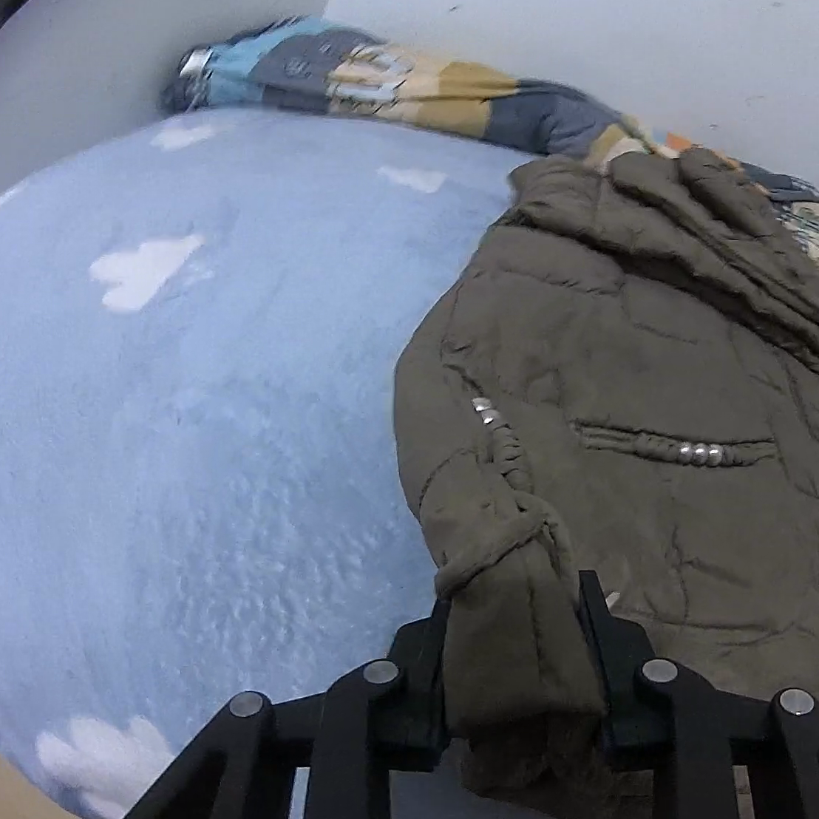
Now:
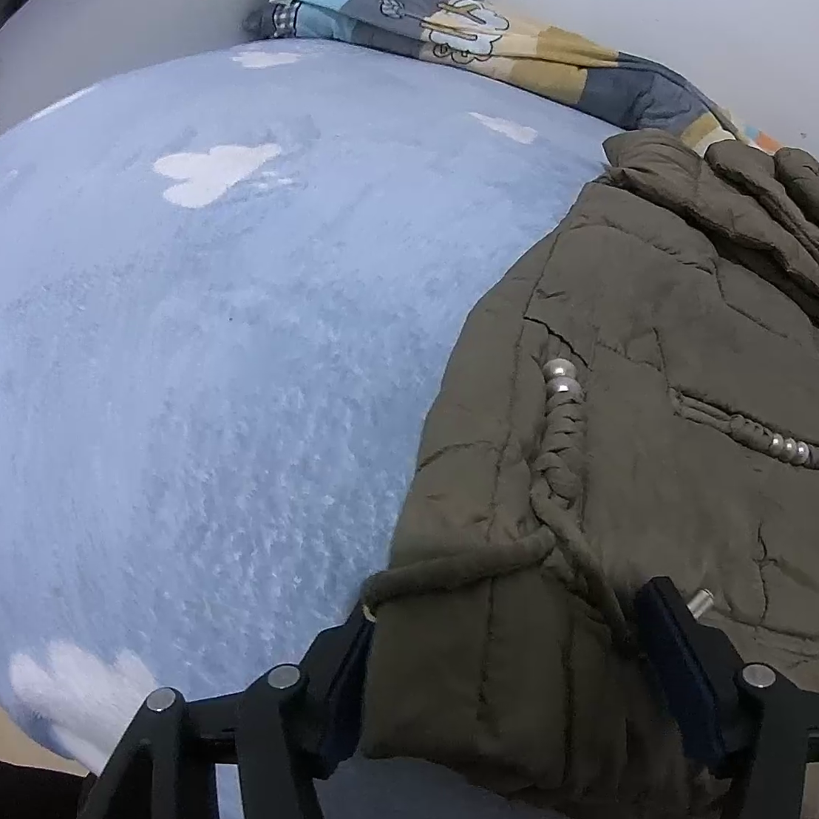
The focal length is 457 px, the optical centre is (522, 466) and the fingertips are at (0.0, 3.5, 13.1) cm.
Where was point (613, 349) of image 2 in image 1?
[514, 394]
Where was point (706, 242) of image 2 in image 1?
[609, 264]
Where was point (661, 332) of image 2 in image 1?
[560, 368]
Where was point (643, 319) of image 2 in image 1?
[541, 359]
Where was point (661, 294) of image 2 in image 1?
[560, 329]
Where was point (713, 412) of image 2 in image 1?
[616, 436]
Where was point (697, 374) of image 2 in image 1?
[597, 402]
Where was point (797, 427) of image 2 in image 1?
[707, 431]
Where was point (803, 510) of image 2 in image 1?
[721, 508]
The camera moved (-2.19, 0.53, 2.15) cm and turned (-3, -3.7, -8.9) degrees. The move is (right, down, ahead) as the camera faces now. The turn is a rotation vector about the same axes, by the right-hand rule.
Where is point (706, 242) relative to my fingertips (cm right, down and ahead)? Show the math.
In image 1: (609, 264)
Lens distortion: too large to triangulate
Depth ≈ 26.6 cm
Right of the camera ≈ 12.5 cm
Down from the camera ≈ -15.3 cm
Offset = (right, down, depth) - fingertips = (12.5, -15.3, 26.6) - (0.0, 3.5, 13.1) = (12.5, -18.8, 13.5) cm
Is that point where the fingertips would close? no
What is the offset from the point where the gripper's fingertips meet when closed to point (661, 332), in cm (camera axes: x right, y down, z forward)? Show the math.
In image 1: (560, 368)
Lens distortion: too large to triangulate
Depth ≈ 17.8 cm
Right of the camera ≈ 5.8 cm
Down from the camera ≈ -5.6 cm
Offset = (right, down, depth) - fingertips = (5.8, -5.6, 17.8) - (0.0, 3.5, 13.1) = (5.8, -9.1, 4.7) cm
Is that point where the fingertips would close? no
